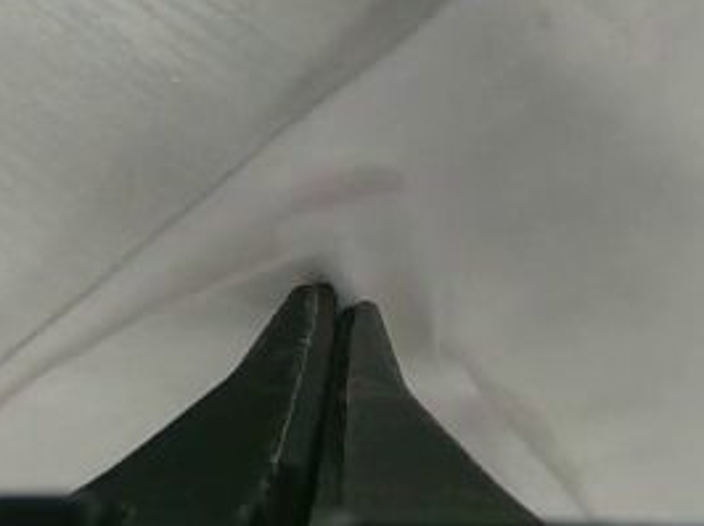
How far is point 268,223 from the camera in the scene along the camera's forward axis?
170 millimetres

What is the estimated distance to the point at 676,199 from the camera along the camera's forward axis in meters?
0.168

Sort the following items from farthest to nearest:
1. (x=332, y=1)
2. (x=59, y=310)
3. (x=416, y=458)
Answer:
(x=59, y=310) → (x=332, y=1) → (x=416, y=458)

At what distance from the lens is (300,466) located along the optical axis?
0.089m

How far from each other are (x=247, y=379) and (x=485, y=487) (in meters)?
0.035

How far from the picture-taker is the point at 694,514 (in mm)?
204

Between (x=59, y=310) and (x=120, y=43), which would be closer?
(x=120, y=43)

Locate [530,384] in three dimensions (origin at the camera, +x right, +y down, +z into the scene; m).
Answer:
(0.032, 0.022, 0.187)

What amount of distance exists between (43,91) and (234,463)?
9.1 cm

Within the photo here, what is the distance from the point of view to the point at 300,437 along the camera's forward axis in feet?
0.310

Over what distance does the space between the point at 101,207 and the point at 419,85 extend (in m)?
0.055

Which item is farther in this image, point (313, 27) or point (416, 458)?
point (313, 27)

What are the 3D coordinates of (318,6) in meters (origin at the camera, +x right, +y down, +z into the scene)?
(-0.005, -0.038, 0.152)

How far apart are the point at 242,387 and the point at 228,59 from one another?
0.066 metres

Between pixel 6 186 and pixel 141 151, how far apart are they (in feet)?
0.076

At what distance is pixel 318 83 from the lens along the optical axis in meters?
0.158

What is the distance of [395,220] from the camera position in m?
0.169

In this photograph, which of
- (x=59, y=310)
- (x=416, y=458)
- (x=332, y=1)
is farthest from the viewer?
(x=59, y=310)

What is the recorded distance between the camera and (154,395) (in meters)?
0.189

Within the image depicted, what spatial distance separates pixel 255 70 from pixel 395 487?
0.090 meters

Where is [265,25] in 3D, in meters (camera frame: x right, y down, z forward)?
(-0.013, -0.035, 0.153)

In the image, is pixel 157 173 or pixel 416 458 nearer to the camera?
pixel 416 458

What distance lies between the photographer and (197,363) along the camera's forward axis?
0.607ft
